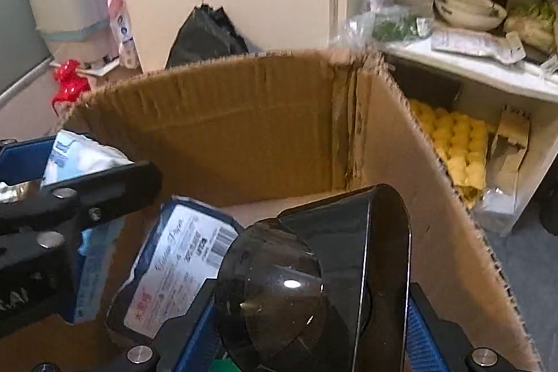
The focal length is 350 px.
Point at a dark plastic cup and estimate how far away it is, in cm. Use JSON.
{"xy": [330, 303], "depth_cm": 9.1}
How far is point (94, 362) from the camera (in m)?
0.185
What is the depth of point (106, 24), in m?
0.868
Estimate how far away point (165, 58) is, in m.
0.892
